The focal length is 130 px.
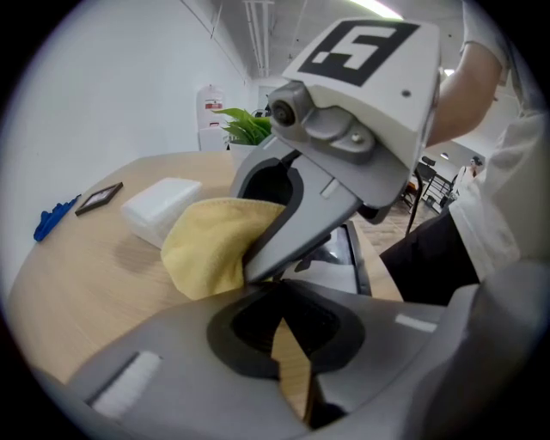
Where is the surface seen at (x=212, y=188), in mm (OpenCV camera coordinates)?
(-140, -67, 266)

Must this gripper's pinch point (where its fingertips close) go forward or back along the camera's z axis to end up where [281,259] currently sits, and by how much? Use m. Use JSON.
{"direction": "back", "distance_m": 0.021}

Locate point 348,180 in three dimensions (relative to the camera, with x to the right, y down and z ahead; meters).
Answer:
(0.045, -0.023, 0.072)

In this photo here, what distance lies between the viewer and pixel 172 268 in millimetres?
81

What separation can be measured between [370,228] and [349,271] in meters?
1.28

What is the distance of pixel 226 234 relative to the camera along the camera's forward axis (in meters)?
0.09

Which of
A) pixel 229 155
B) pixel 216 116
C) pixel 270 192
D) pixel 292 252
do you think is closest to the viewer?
pixel 292 252

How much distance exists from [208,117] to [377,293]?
5.928 ft

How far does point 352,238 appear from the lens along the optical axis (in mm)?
175

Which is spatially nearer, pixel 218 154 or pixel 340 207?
pixel 340 207

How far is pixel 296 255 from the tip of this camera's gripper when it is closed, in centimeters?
3.6

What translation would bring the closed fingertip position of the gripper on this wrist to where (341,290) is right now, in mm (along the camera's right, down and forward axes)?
(60, 21, 6)

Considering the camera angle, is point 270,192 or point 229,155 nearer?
point 270,192

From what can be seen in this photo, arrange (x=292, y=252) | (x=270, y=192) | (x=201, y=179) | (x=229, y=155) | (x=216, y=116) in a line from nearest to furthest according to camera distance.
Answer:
(x=292, y=252)
(x=270, y=192)
(x=201, y=179)
(x=229, y=155)
(x=216, y=116)

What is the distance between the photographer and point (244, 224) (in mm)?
98

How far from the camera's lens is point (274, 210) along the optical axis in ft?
0.37

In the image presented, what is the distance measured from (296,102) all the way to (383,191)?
0.253ft

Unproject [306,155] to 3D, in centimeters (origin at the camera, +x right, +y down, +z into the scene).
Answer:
(2.4, -4.9, 9.3)

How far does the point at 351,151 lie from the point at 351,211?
0.04 meters

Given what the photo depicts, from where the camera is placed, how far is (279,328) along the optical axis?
92 mm

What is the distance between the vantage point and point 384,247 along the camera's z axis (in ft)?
3.01

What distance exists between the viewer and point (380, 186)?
0.198ft

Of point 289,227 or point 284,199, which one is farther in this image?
point 284,199

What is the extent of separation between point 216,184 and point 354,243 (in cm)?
30.2

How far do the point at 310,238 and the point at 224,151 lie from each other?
63.8 centimetres

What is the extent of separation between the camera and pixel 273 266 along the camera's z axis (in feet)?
0.30

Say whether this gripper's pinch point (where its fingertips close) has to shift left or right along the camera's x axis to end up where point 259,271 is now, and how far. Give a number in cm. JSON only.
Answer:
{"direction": "left", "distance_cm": 2.1}
